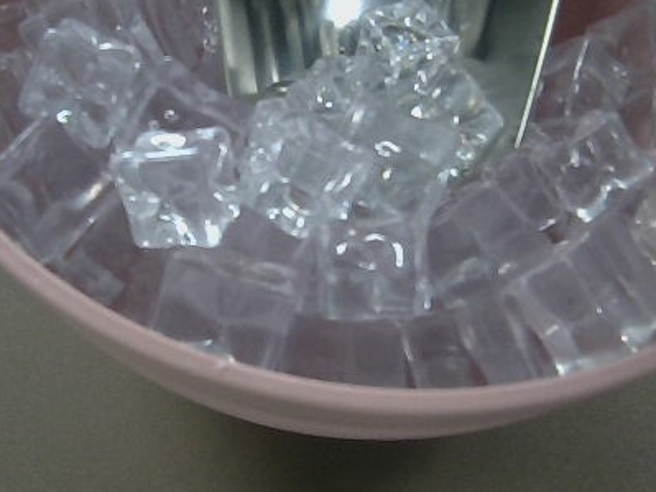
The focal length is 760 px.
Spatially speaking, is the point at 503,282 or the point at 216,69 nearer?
the point at 503,282

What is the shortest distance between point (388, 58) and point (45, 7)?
8.6 cm

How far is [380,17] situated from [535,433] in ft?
0.397

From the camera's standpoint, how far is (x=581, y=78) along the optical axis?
201 millimetres

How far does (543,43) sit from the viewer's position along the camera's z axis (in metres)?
0.194

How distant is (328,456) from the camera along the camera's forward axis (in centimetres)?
20.8

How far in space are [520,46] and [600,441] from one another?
11.1cm

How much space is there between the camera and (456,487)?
0.207 m

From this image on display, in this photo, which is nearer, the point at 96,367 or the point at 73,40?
the point at 73,40

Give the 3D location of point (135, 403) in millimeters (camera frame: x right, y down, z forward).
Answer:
(-53, 43, 209)

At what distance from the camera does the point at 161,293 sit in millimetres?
158

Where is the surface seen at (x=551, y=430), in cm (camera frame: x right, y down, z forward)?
(6.2, 5.1, 21.8)

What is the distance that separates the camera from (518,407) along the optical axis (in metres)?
0.129

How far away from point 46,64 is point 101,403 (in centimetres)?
9.2

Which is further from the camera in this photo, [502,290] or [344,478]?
[344,478]

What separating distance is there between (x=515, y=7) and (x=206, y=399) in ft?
0.405

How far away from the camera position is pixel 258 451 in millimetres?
206

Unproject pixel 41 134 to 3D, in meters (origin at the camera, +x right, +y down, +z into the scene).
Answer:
(-0.063, -0.025, 0.166)

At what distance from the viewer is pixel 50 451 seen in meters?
0.201

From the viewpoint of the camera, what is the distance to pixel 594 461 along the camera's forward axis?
0.706ft

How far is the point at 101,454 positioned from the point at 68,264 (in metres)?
0.071
